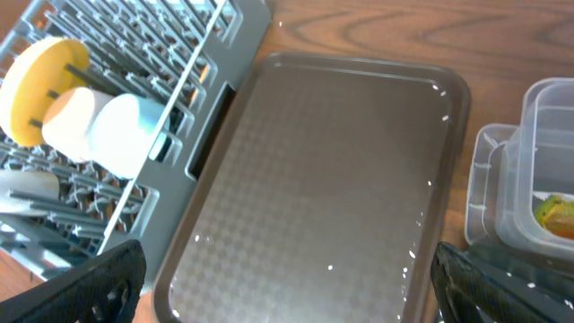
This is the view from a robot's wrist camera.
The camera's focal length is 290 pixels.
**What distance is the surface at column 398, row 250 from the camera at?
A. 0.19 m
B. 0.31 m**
B

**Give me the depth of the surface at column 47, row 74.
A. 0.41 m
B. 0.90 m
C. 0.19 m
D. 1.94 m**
A

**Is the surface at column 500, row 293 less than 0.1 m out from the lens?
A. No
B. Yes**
B

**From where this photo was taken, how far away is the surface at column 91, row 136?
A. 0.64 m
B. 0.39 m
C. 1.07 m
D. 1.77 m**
B

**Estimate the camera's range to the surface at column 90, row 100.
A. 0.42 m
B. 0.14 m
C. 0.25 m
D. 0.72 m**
A

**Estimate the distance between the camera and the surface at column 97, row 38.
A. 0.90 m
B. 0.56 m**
B

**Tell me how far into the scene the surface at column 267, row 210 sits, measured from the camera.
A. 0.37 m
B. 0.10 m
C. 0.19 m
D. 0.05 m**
A

